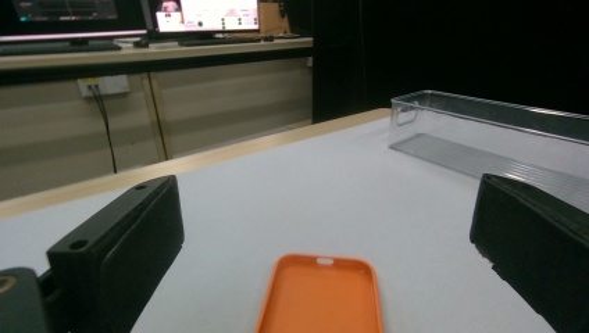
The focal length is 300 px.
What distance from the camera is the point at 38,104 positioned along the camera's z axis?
3.590ft

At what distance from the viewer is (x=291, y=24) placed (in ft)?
6.238

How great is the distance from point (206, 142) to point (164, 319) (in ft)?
4.798

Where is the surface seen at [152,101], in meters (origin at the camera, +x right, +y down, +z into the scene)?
(-0.646, -0.292, 1.356)

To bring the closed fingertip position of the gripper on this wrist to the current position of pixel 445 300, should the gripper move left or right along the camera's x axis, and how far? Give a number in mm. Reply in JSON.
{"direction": "right", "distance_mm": 97}

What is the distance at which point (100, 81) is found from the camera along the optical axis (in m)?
1.176

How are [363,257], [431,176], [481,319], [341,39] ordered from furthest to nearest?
[341,39] → [431,176] → [363,257] → [481,319]

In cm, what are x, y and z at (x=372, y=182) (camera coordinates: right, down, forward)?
(9.3, 1.9, 36.2)

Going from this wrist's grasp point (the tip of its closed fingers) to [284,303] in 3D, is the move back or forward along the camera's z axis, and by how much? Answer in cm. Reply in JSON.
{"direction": "forward", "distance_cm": 9.5}

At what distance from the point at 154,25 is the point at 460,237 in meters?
1.731

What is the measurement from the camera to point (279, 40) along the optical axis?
67.50 inches

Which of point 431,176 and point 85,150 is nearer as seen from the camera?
point 431,176

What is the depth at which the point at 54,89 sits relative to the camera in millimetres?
1108

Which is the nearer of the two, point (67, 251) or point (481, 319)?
point (67, 251)

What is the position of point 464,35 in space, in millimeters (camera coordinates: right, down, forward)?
(556, -431, 982)

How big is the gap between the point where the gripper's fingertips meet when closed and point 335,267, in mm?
145

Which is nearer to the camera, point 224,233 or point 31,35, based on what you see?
point 224,233

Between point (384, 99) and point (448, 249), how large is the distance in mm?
1220

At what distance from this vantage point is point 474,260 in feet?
0.806

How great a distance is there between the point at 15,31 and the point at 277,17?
4.266ft

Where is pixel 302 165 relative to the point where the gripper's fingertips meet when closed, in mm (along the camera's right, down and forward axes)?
(0, -8, 290)

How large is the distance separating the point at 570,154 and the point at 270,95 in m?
1.545

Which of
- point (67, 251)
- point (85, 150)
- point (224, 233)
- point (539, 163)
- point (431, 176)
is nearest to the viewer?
point (67, 251)

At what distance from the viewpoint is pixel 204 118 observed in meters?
1.543

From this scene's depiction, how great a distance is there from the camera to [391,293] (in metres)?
0.218

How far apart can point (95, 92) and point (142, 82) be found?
0.613ft

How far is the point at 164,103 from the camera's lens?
139.2cm
